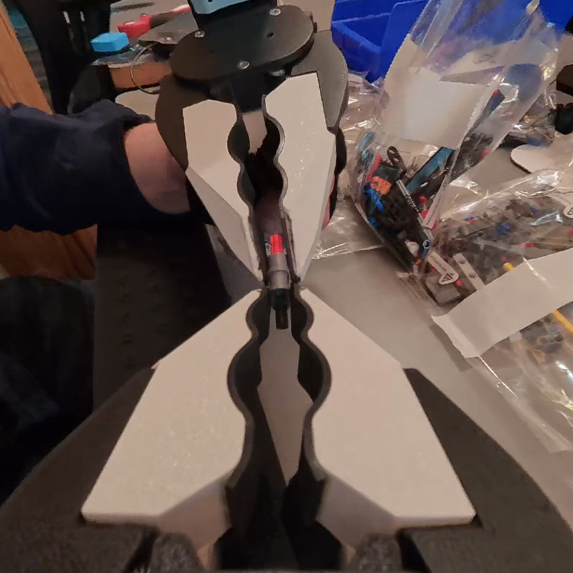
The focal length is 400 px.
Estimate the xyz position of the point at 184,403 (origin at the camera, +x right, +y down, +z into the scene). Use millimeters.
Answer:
(-22, 25, 82)

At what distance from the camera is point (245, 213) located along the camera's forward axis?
6.10 inches

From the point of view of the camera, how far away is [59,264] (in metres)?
0.764

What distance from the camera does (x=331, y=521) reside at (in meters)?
0.069

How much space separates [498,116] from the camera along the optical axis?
29.7cm

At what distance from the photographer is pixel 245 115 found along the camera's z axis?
21.5 cm

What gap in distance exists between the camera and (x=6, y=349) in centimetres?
40.8

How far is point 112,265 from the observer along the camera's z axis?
332mm

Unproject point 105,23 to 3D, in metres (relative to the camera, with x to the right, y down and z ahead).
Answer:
(-0.490, -0.693, 1.153)

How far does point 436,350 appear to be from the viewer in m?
0.266

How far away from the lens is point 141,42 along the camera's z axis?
692 millimetres

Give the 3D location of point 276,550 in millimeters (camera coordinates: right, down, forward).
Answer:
(-4, 119, 165)
